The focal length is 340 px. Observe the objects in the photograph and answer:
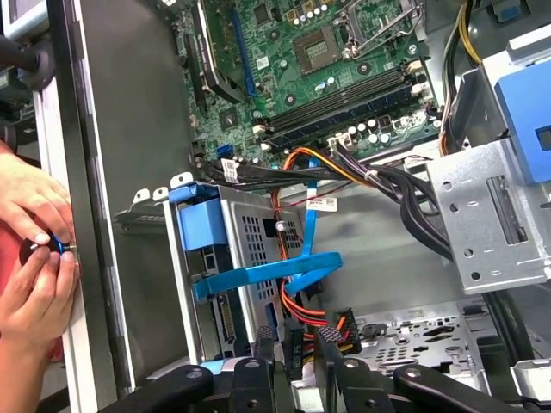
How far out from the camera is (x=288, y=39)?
35.2 cm

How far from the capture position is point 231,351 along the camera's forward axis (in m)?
0.201

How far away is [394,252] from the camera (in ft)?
1.032

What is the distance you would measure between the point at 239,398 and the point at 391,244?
0.256 meters

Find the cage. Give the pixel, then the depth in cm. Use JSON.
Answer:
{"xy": [250, 249], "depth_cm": 23.1}

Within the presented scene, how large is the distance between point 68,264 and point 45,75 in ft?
1.021

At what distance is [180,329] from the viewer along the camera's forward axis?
0.934 feet

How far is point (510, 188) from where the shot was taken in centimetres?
14.2

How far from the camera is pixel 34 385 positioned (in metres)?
0.510

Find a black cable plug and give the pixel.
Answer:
[295, 348]

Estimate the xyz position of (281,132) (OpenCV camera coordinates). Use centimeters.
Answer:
(0.8, -7.9, 34.5)

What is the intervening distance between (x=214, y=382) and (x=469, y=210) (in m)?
0.124

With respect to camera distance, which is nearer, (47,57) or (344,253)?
(344,253)

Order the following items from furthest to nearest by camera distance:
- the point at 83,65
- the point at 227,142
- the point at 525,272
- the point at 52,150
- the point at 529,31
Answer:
1. the point at 52,150
2. the point at 227,142
3. the point at 529,31
4. the point at 83,65
5. the point at 525,272

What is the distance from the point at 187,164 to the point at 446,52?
0.265 meters

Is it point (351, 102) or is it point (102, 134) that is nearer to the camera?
point (102, 134)

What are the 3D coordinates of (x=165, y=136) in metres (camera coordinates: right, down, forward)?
(-0.109, -0.076, 0.343)

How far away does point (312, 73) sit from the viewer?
33.9 centimetres

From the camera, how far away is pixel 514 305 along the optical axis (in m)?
0.156

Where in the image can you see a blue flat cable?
(258, 275)
